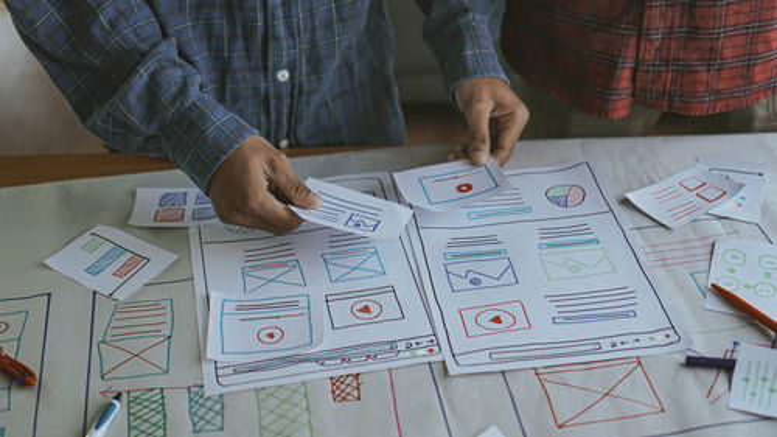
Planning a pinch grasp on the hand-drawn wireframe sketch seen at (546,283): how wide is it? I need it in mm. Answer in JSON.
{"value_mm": 207}
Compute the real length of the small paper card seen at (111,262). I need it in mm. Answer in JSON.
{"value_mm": 116}
